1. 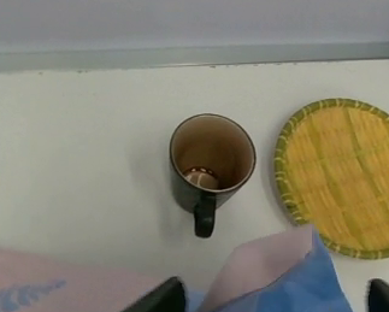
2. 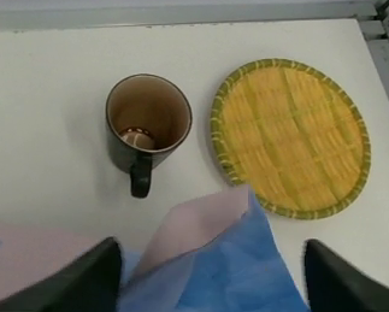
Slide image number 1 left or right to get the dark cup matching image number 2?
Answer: Left.
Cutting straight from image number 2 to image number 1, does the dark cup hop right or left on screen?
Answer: Right.
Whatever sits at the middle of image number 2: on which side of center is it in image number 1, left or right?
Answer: Right.
